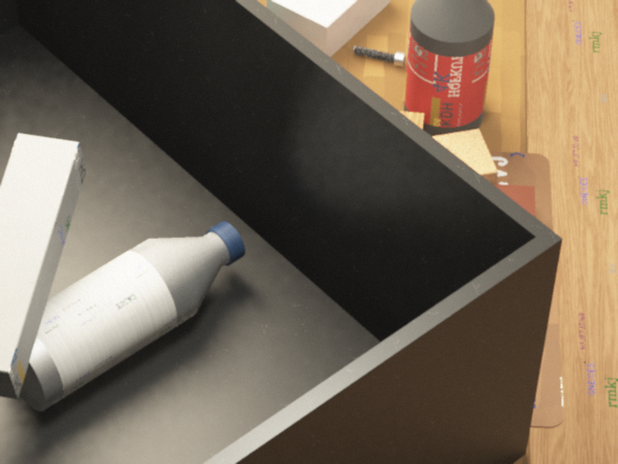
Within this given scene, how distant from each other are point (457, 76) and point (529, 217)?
327mm

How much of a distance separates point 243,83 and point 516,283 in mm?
296

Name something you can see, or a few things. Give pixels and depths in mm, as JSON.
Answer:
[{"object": "box", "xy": [32, 243], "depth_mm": 1266}]

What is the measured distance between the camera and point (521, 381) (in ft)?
4.00

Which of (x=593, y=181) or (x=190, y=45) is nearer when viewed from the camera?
(x=190, y=45)

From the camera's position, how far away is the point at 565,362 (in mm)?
2290

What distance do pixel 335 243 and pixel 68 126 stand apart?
28.5cm

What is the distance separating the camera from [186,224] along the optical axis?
143.4cm

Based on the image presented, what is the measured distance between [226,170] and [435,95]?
7.10 inches

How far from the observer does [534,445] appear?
7.232 ft

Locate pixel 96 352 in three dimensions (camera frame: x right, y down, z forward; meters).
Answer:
(-0.146, 0.083, 1.291)

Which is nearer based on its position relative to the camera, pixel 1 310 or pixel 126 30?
pixel 1 310

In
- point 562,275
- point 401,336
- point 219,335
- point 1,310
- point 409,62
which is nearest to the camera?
point 401,336

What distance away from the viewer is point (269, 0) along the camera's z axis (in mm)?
1561

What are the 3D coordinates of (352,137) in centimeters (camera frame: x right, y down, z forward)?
(2.9, -6.2, 124.7)

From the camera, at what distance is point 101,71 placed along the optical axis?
1503 mm

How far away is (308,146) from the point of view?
1.30 m

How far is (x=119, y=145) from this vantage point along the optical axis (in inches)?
58.68
